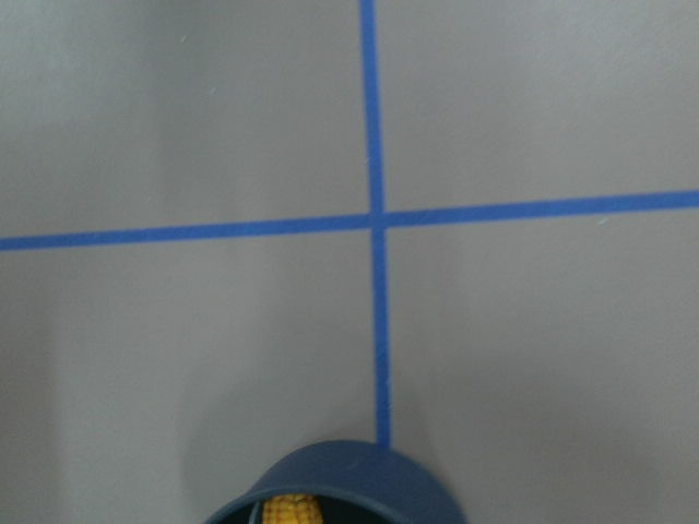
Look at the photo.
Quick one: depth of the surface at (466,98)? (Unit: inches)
12.7 in

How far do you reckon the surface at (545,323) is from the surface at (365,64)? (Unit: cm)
20.3 cm

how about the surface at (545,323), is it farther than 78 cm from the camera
no

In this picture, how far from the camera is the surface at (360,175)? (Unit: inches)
13.2 in

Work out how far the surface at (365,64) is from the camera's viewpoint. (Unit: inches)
13.1 in

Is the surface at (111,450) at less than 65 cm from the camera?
yes

